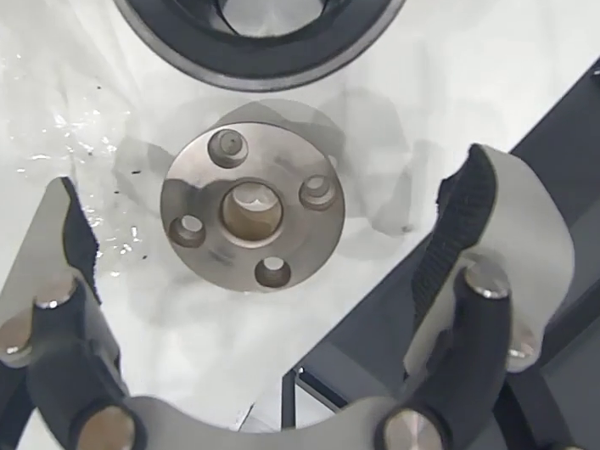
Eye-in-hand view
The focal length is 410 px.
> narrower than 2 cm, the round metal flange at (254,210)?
Nope.
